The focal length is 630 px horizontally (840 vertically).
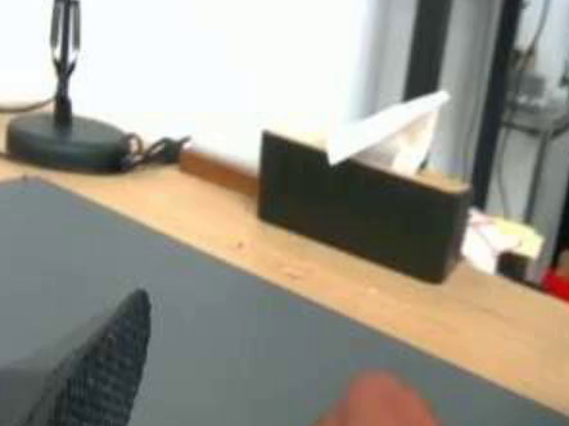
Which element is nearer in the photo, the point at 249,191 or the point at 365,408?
the point at 365,408

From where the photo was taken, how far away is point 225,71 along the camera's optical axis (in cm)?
88.9

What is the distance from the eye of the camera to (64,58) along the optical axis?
2.737 ft

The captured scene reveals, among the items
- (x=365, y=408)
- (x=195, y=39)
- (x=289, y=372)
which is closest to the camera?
(x=365, y=408)

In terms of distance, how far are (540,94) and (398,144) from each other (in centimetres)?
121.8

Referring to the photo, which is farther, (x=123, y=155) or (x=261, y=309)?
(x=123, y=155)

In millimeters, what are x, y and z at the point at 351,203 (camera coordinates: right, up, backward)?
(76, 7, -696)

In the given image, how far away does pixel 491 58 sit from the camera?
3.988 ft

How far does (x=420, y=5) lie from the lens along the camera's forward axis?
2.926ft

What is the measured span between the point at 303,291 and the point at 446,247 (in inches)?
6.80

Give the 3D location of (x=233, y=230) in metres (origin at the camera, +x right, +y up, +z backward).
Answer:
(-0.055, -0.016, -0.707)

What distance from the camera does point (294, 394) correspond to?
0.428 meters

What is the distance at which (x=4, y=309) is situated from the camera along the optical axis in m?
0.474

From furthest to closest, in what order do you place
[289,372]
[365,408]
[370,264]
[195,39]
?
[195,39] > [370,264] > [289,372] > [365,408]

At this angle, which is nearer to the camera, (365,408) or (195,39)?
(365,408)

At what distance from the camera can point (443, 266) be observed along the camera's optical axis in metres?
0.663

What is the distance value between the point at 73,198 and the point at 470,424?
0.467 meters

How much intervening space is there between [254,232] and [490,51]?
27.79 inches

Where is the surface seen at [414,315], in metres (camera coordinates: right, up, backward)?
(0.125, -0.074, -0.585)

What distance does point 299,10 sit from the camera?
0.821 metres

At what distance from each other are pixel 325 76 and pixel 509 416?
473 mm

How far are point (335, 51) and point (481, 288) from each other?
0.314m

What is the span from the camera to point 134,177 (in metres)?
0.816
